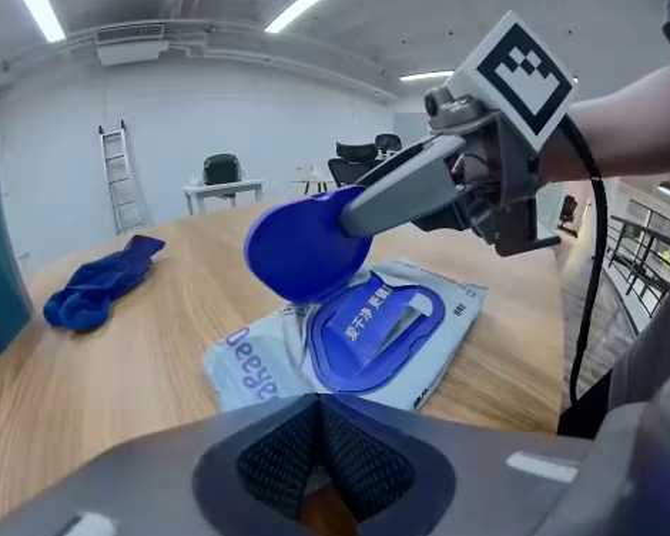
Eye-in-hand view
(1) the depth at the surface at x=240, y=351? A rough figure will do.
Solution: I'd estimate 11 centimetres.
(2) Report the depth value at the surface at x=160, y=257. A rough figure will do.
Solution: About 28 centimetres from the camera.
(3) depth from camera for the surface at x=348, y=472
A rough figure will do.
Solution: The camera is 6 centimetres from the surface at x=348, y=472.
